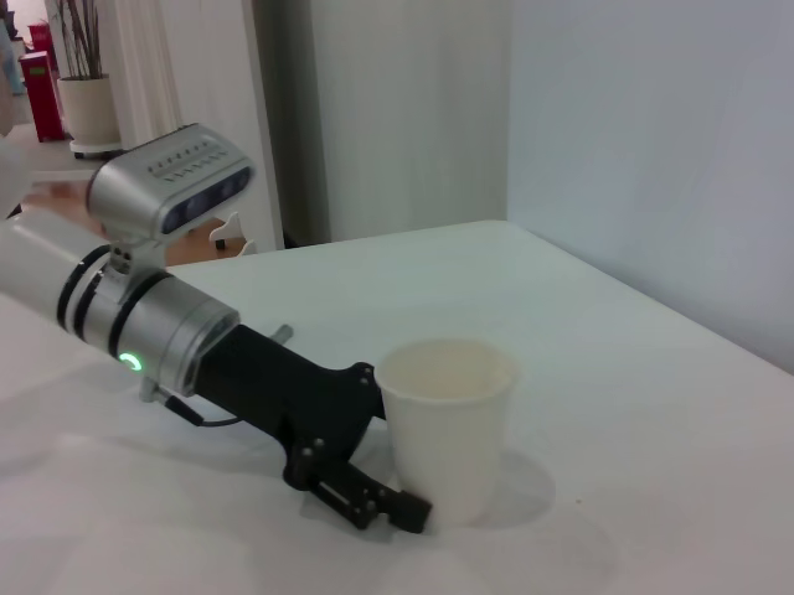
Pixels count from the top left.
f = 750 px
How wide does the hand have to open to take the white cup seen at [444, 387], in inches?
Something like 2.3 inches.
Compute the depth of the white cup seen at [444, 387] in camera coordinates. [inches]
16.0 inches or so.
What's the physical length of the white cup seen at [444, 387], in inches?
It's 3.8 inches long.
